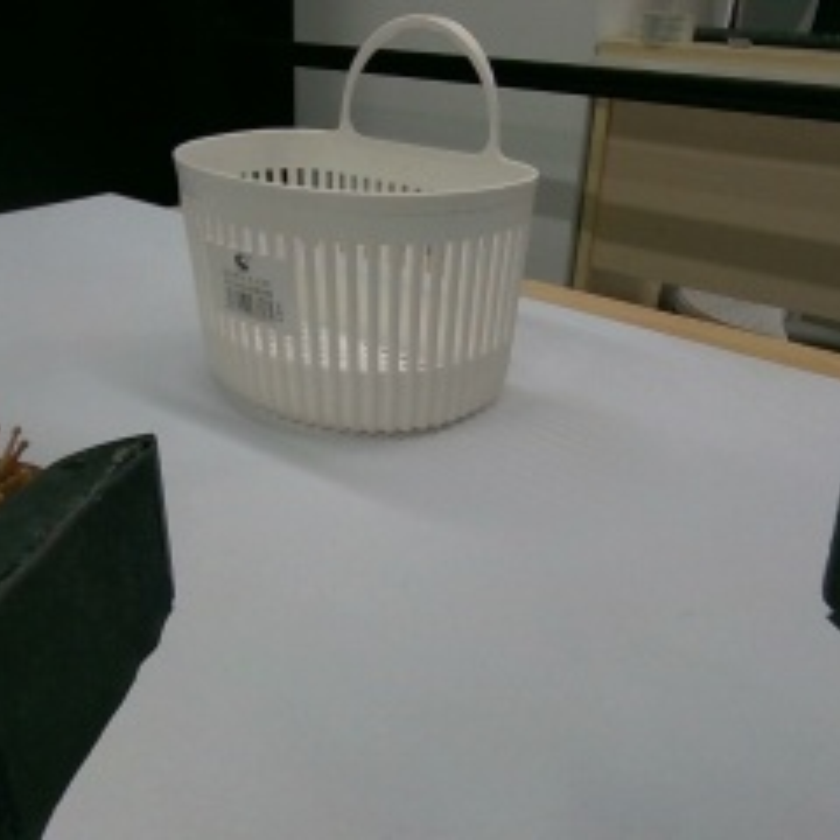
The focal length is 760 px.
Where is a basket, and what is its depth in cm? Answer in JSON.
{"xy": [355, 229], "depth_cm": 26.8}
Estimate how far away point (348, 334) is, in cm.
28.9
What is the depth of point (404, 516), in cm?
26.6
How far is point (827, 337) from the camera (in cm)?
192.6
